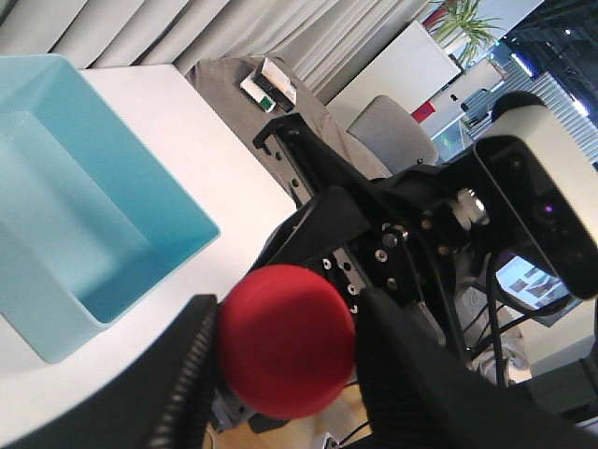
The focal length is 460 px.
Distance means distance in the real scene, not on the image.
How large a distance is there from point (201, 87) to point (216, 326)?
3.450ft

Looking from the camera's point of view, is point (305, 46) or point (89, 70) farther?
point (305, 46)

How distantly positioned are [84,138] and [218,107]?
0.49 m

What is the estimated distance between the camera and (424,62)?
236.9 centimetres

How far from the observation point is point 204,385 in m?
0.09

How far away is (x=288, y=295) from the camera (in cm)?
11.4

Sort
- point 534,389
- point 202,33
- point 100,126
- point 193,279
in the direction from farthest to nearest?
point 202,33, point 193,279, point 100,126, point 534,389

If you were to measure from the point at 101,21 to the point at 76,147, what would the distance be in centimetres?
20.7

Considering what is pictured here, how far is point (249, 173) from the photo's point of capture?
3.270ft

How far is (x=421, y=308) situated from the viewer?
18.7 cm

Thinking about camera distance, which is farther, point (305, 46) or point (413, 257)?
point (305, 46)

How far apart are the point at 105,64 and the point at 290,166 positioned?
0.75 metres

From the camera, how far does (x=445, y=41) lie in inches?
93.63

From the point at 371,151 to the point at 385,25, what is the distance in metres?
0.70

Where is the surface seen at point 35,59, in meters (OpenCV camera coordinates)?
(-0.324, -0.177, 0.568)

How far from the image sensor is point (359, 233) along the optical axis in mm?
198

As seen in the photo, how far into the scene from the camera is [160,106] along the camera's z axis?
901mm

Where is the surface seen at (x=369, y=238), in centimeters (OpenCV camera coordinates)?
(3.1, 1.6, 20.4)

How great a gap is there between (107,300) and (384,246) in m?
0.45

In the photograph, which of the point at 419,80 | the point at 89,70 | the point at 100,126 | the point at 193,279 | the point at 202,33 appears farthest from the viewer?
the point at 419,80

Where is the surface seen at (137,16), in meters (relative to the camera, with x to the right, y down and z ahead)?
(-0.270, -0.314, 0.774)

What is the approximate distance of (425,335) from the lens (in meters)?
0.09

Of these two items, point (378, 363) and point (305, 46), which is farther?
point (305, 46)
